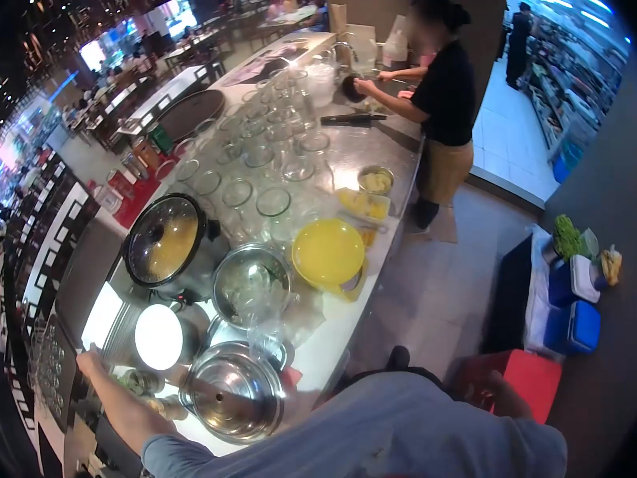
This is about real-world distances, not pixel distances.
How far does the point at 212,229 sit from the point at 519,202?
255.7 cm

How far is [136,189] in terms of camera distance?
0.68 metres

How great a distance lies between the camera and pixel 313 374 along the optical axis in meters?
0.60

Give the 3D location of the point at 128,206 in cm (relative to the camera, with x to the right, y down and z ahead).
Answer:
(-64.1, -10.9, 64.1)

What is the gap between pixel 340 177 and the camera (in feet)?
2.97

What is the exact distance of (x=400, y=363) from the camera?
1270 mm

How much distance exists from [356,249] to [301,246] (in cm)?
12.7

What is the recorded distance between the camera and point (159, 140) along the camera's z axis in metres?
0.66

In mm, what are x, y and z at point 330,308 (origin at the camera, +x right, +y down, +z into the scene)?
(36, 199, 677)

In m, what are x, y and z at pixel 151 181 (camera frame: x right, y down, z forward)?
(-0.602, -0.207, 0.718)

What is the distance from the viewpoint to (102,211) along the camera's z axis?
0.66 meters

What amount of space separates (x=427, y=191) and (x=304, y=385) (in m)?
1.11

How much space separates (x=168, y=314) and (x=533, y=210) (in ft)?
9.40

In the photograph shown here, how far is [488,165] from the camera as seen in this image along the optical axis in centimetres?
176.6

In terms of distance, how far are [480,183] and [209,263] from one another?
7.553 feet

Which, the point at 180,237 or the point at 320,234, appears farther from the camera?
the point at 180,237

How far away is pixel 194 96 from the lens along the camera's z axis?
1.04 meters

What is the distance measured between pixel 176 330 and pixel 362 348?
3.781 feet

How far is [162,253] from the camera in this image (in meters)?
0.64
